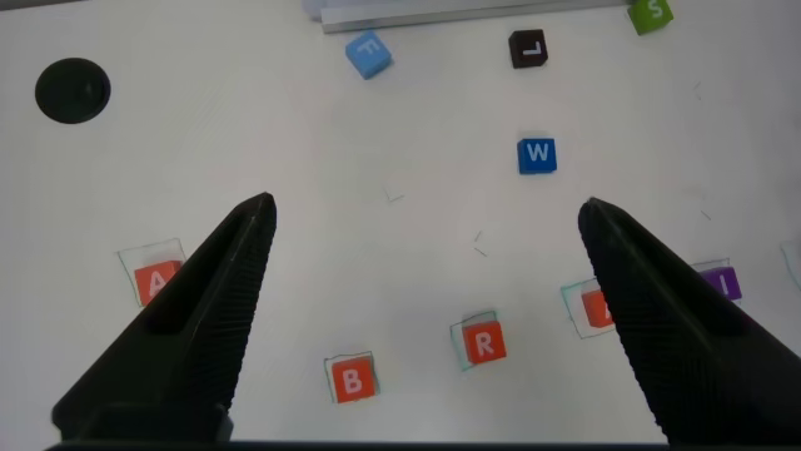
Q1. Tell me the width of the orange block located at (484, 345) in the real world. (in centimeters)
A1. 3.2cm

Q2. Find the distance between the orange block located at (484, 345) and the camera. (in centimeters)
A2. 33.2cm

